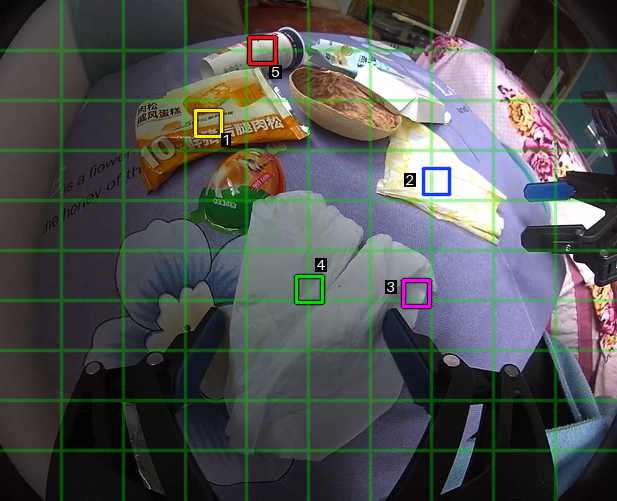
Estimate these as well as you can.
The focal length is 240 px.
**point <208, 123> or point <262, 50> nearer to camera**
Point <208, 123>.

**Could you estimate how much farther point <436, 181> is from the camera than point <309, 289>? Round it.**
~6 centimetres.

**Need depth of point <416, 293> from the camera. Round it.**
~12 centimetres.

